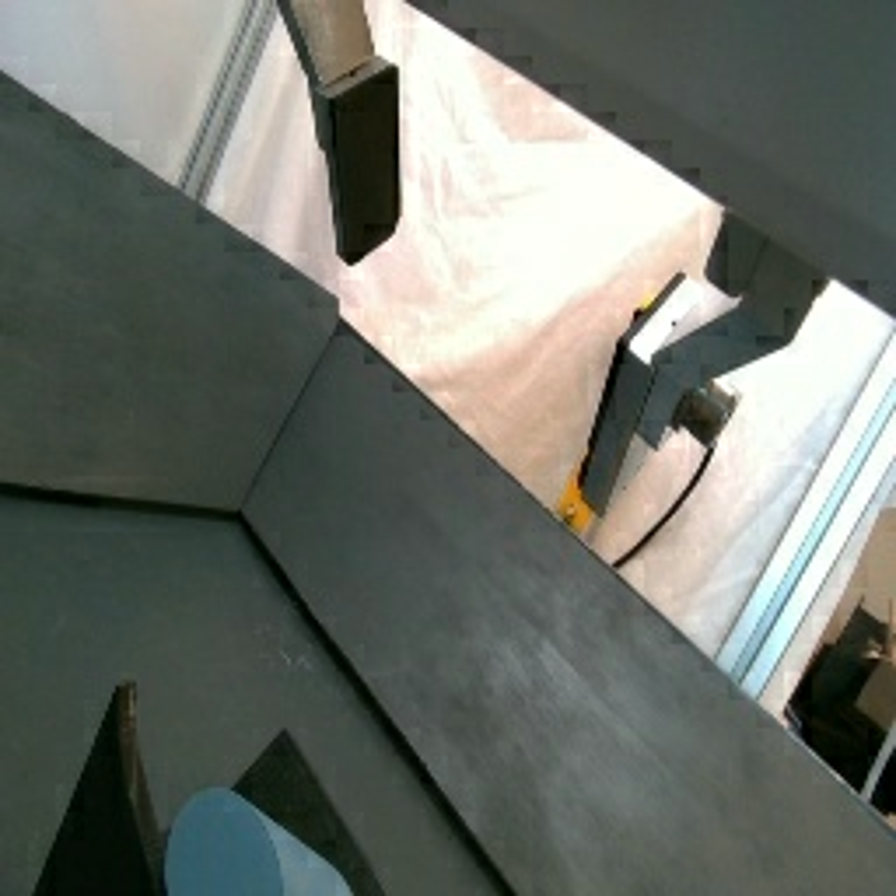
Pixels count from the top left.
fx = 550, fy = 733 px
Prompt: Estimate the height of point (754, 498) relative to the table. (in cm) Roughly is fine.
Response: 25 cm.

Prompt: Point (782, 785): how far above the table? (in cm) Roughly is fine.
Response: 12 cm.

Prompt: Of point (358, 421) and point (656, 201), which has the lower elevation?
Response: Point (358, 421).

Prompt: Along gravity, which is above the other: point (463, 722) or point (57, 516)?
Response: Point (463, 722).

